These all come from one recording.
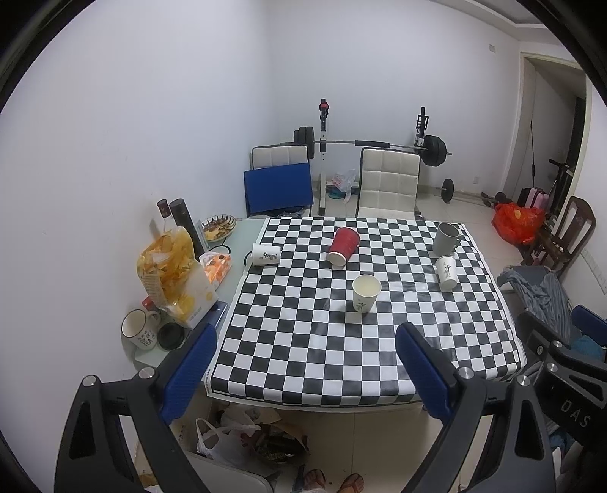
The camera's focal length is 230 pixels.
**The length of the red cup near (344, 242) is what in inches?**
About 5.5 inches

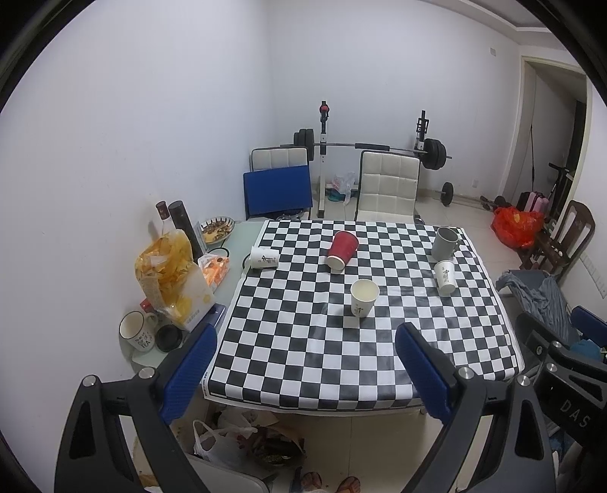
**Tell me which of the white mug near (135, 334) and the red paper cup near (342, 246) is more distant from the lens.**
The red paper cup

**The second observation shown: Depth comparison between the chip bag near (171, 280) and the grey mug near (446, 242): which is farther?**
The grey mug

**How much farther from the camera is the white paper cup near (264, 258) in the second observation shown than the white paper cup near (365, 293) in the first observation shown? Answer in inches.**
6.5 inches

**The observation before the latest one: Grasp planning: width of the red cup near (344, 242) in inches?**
About 3.0 inches

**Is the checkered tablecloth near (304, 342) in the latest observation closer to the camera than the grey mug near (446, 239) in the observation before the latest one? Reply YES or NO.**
YES

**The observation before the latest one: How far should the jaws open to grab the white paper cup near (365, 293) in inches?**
About 2.6 inches

